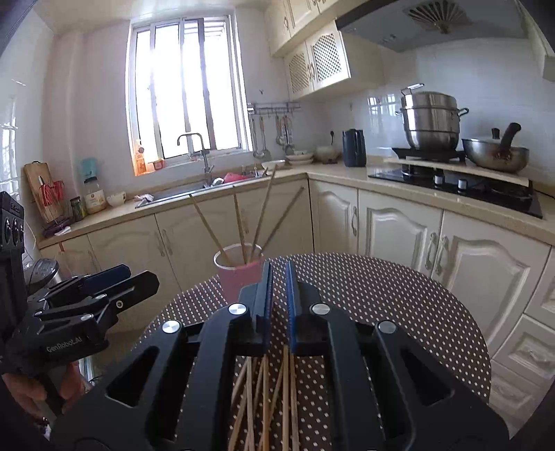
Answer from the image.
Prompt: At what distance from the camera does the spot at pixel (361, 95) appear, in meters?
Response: It's roughly 1.343 meters from the lens.

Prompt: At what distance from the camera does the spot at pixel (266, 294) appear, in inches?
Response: About 3.6 inches from the camera.

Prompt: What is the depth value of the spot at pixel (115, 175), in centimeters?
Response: Its depth is about 121.4 centimeters.

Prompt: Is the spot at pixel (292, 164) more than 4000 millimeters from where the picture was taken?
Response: No

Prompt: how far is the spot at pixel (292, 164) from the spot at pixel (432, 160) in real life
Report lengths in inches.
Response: Close to 43.4 inches.

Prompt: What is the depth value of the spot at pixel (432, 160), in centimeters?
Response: 66.8 centimeters or so.

